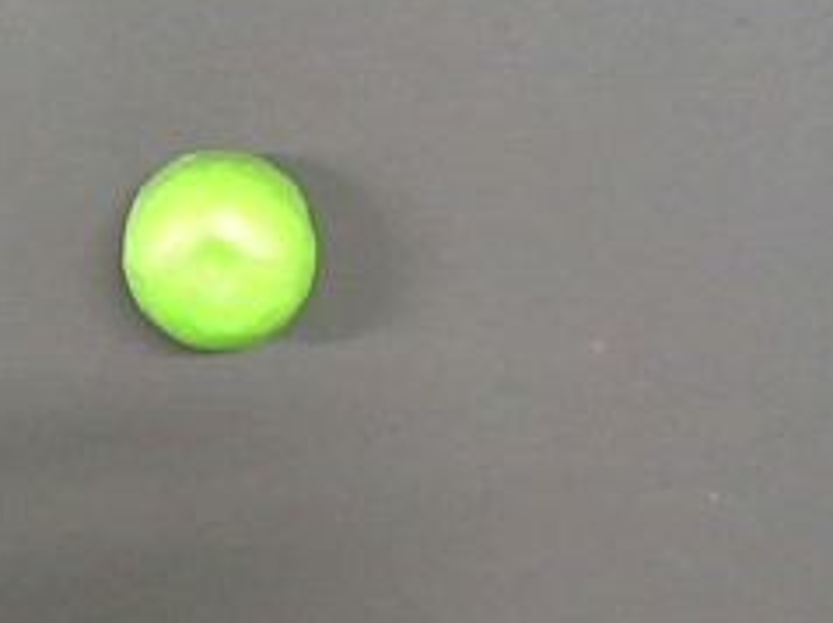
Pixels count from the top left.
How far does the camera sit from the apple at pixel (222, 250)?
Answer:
I'd estimate 20.0 in.
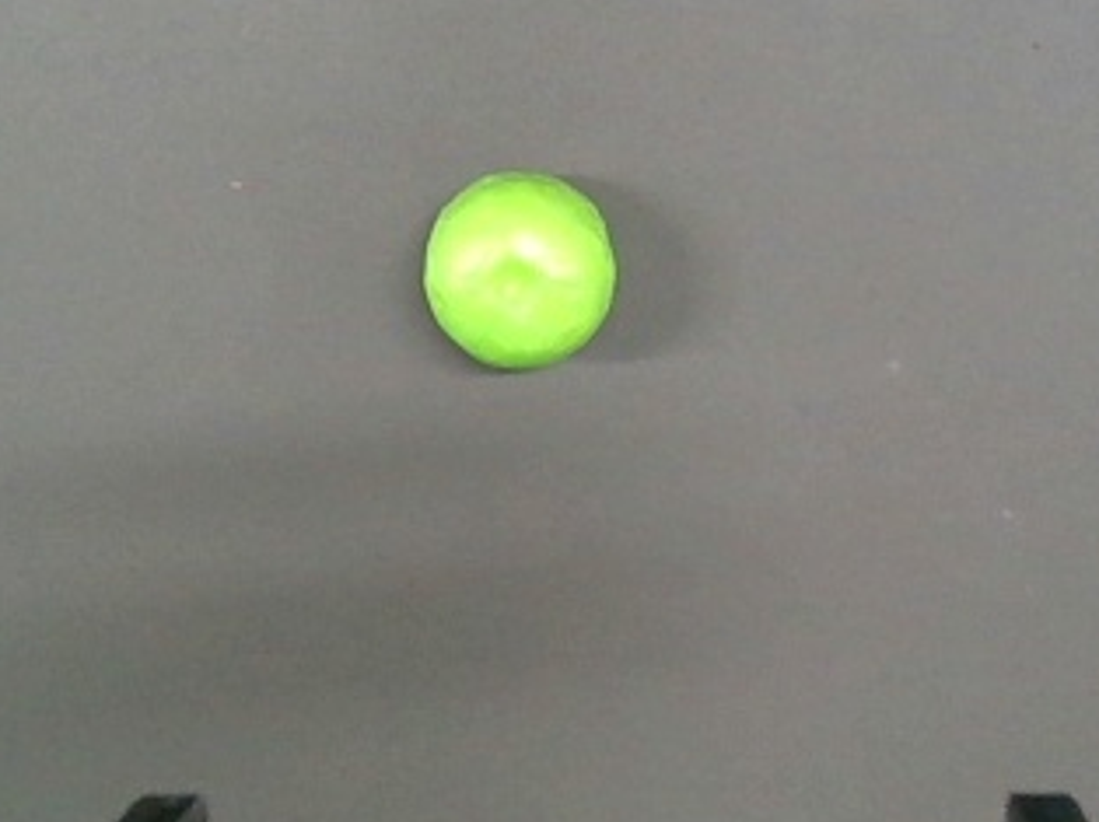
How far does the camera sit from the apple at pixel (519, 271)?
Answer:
I'd estimate 20.3 in.
